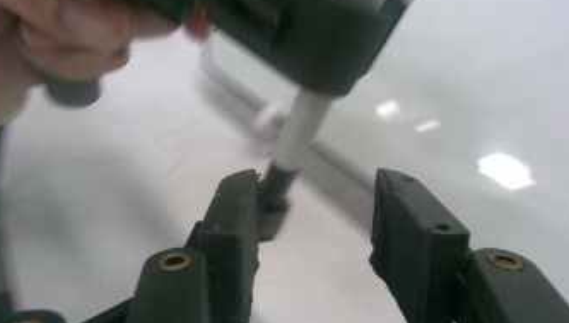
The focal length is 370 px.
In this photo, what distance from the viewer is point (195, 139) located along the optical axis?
0.994ft

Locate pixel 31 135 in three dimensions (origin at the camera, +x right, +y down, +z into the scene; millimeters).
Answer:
(-217, -22, 318)

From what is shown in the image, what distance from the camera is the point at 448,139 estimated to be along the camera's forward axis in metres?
0.249

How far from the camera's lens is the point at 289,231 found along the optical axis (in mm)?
227

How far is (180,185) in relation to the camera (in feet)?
0.867

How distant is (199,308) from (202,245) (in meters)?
0.017

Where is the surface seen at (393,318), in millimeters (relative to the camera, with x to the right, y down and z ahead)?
(55, 79, 182)

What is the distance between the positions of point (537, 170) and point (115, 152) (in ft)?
0.983

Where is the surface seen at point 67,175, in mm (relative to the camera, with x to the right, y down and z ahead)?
(-165, 11, 280)

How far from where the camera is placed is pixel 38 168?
11.30 inches

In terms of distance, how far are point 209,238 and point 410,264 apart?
4.3 centimetres

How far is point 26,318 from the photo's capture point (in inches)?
2.20

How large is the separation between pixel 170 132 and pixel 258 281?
0.163 m

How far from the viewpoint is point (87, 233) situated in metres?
0.237

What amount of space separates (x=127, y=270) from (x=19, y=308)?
59 mm

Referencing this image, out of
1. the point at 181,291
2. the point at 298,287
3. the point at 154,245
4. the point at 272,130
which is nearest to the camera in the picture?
the point at 181,291

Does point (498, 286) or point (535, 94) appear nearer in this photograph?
point (498, 286)

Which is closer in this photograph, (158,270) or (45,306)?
(158,270)

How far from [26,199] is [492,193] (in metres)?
0.311

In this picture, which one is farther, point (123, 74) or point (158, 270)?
point (123, 74)

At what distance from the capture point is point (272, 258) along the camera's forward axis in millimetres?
213

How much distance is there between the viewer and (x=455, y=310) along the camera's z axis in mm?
73

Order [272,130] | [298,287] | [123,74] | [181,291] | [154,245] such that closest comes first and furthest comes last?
[181,291] → [298,287] → [154,245] → [272,130] → [123,74]
